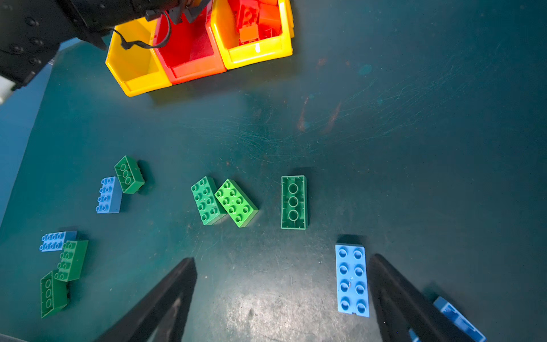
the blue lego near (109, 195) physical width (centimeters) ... 4
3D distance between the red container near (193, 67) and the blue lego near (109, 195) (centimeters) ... 28
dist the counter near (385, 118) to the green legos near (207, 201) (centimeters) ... 28
